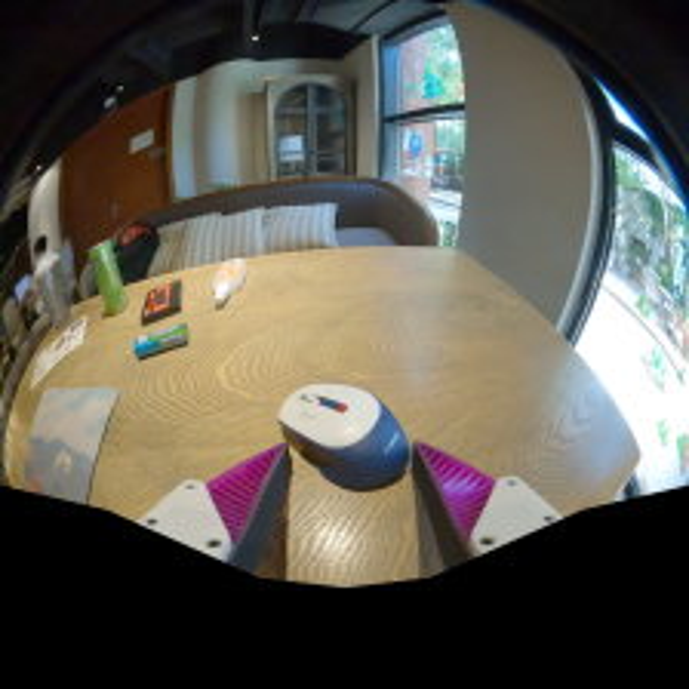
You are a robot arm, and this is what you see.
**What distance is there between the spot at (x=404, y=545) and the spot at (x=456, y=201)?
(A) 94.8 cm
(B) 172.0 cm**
B

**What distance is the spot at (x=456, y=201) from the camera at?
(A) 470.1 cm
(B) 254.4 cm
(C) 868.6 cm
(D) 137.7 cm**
D

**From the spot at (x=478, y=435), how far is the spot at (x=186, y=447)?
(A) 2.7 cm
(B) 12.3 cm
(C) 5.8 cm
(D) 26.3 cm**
D

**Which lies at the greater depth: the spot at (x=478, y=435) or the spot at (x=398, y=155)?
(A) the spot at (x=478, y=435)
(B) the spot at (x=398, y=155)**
B

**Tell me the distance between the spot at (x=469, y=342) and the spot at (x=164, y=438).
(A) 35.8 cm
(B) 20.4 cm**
A

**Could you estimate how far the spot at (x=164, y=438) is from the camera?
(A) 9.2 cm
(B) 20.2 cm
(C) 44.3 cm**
B

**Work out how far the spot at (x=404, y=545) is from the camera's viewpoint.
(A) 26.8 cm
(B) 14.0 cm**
B

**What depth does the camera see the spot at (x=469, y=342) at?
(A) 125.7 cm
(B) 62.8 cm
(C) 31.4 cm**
C

